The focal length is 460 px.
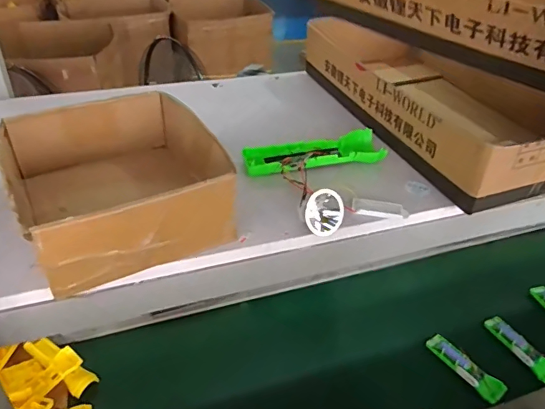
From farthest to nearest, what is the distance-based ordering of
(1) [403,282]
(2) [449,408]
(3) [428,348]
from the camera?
(1) [403,282] > (3) [428,348] > (2) [449,408]

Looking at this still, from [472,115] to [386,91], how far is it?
334 millimetres

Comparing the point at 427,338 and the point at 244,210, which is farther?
the point at 427,338

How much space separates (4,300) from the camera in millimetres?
375

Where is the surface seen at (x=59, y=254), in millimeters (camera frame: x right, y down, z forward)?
(-158, 37, 345)

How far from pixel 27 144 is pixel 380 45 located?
605 mm

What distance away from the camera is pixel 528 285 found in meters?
1.163

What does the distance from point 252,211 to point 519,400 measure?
776 mm

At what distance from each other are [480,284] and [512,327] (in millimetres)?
125

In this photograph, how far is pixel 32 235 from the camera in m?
0.332

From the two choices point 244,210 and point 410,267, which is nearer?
point 244,210

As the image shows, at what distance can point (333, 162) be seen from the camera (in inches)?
20.78

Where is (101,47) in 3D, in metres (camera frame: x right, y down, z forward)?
(-0.959, -0.885, 2.611)

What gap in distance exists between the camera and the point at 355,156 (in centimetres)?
53.3

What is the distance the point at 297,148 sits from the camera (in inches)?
21.71

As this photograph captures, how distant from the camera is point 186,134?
0.503 metres

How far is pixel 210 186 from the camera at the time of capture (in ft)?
1.274

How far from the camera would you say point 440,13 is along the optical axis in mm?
430

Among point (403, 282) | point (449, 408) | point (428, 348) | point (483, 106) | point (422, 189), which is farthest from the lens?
point (403, 282)

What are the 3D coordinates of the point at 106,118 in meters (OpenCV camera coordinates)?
(-0.186, -0.097, 0.521)

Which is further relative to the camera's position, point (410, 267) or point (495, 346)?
point (410, 267)

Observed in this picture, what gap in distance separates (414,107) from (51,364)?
0.817 m

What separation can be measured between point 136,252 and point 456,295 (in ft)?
3.020
